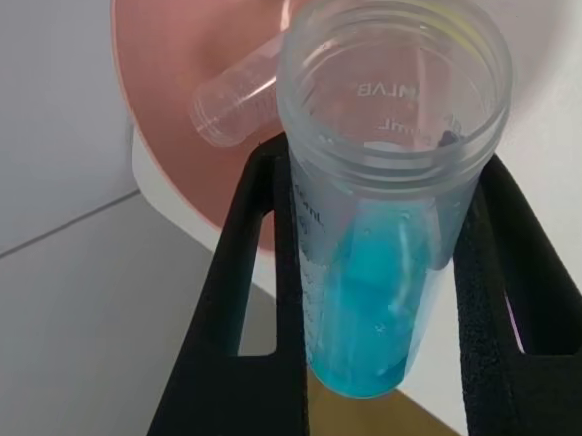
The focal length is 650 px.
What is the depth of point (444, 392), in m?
0.35
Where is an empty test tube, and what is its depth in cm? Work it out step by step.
Position in the image: (238, 102)
Edges: (229, 67), (267, 124)
Apparent size = √((267 - 229)² + (124 - 67)²) = 69 px
Real size ≈ 3.3 cm
Depth = focal length · real size / apparent size = 650 · 3.3 / 69 = 31.1 cm
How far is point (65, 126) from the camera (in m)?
0.37
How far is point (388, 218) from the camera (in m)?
0.10
